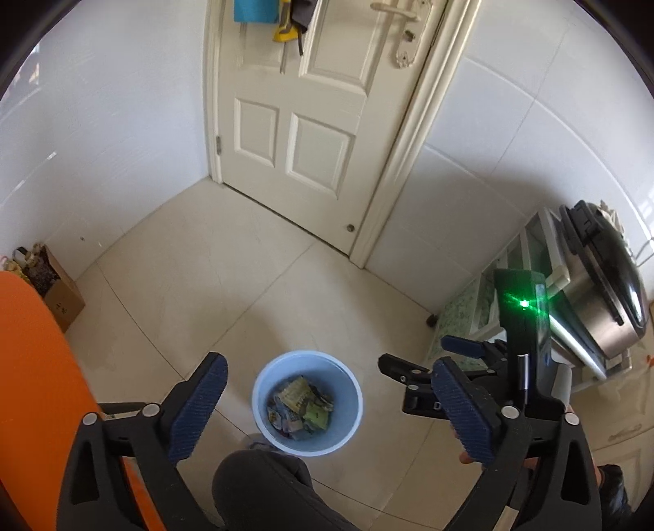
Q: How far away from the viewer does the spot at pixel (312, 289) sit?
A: The spot at pixel (312, 289) sits about 103.6 cm away.
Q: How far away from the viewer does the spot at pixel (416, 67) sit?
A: The spot at pixel (416, 67) sits about 54.2 cm away.
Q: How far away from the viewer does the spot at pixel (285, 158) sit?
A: The spot at pixel (285, 158) sits about 106.2 cm away.
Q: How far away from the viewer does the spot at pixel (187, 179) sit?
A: The spot at pixel (187, 179) sits about 113.6 cm away.
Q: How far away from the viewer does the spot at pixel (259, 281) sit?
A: The spot at pixel (259, 281) sits about 100.6 cm away.
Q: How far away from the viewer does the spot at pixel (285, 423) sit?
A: The spot at pixel (285, 423) sits about 66.3 cm away.
